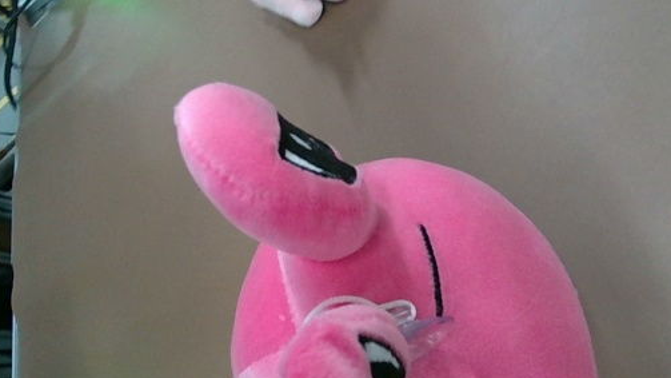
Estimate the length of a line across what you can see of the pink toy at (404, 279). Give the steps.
True size ≈ 14.4 cm
Endpoints: (236, 318), (548, 246)
Size in pixels = sqrt((548 - 236)^2 + (318 - 246)^2) = 320 px
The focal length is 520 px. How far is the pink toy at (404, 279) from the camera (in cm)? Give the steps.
Distance from the camera = focal length * true size / size in pixels = 520 * 14.4 / 320 = 23.4 cm
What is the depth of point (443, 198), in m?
0.231
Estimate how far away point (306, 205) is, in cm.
16.2
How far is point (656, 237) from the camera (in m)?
0.369
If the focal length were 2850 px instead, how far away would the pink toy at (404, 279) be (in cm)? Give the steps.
Distance from the camera = focal length * true size / size in pixels = 2850 * 14.4 / 320 = 128.2 cm
